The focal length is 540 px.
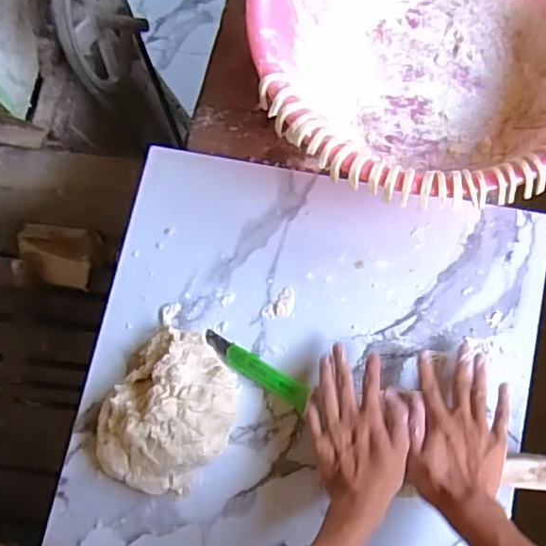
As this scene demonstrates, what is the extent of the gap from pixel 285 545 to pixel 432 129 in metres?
0.524

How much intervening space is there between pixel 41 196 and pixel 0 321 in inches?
10.97

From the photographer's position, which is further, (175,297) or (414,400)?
(175,297)

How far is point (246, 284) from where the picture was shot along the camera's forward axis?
65.6 centimetres

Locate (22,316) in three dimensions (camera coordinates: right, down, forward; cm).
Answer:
(-45.0, 9.9, 111.5)

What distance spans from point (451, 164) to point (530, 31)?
206mm

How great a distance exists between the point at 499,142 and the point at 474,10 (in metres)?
0.187

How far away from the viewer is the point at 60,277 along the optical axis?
1.133 meters

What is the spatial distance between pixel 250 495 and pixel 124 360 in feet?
0.700

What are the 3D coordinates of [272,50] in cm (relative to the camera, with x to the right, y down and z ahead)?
(0.9, -22.6, 63.7)

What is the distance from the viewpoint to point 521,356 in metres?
0.563

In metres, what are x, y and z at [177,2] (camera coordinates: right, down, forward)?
(-0.263, -0.816, 1.982)

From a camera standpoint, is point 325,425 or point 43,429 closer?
point 325,425

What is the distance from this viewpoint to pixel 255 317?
0.640 m

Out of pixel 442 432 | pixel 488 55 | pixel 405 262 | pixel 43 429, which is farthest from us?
pixel 43 429

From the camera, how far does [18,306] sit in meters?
1.123

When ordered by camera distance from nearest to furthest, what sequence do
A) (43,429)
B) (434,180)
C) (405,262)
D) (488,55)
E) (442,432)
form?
(442,432)
(434,180)
(405,262)
(488,55)
(43,429)

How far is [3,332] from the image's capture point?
3.784 ft

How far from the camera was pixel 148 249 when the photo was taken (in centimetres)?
69.2

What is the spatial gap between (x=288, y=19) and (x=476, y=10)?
0.831 ft

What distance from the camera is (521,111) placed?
67.3cm

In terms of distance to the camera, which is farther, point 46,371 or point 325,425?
point 46,371

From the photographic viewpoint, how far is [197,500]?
0.581 m
